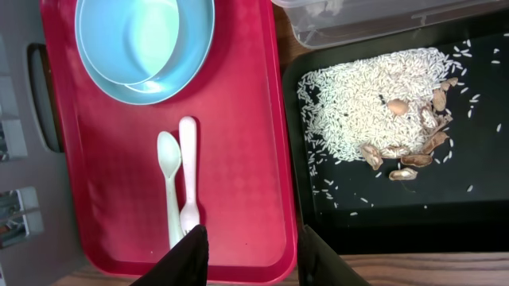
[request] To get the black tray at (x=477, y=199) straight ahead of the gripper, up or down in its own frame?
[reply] down
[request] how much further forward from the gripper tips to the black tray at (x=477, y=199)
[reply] 4.8 inches
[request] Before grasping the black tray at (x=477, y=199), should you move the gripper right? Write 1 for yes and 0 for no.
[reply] 1
